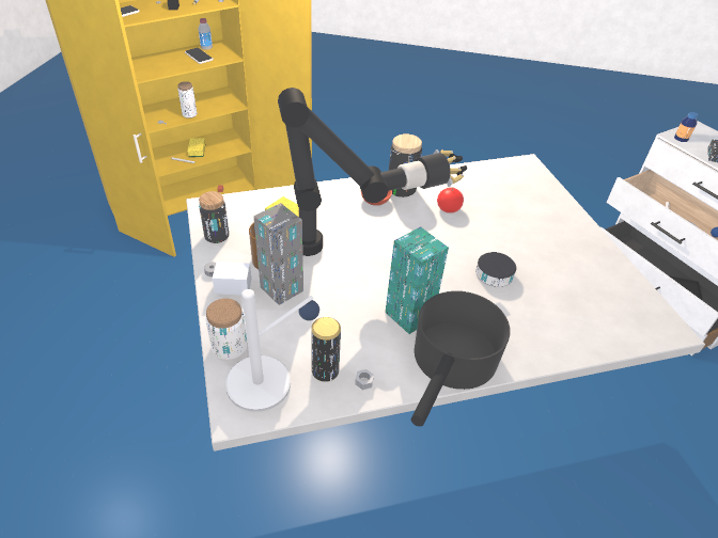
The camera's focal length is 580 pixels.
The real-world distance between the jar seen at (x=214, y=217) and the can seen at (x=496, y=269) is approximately 2 feet.
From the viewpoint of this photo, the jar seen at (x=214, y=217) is 4 feet away.
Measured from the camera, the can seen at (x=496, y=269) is 4 feet away.
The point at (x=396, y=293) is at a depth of 4 feet.
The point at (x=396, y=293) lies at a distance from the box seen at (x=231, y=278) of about 1 foot.
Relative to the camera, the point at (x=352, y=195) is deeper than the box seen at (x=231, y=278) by 1 foot.
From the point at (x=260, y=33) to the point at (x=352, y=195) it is 4 feet.
